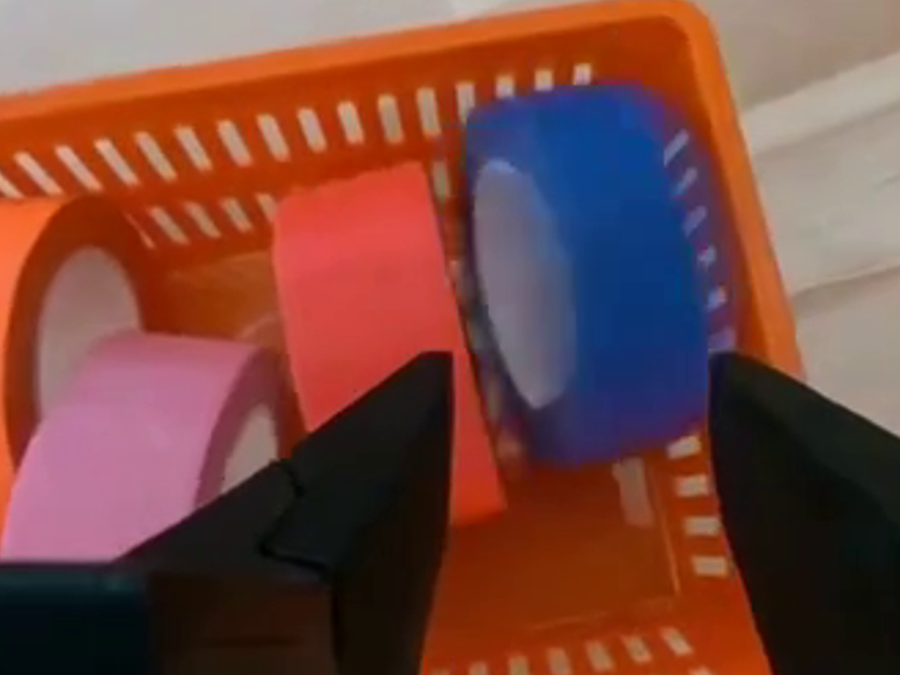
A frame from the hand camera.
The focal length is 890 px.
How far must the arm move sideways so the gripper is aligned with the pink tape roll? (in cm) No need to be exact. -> 6 left
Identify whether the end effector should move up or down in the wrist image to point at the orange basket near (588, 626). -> down
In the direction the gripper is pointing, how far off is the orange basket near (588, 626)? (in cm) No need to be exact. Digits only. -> 4
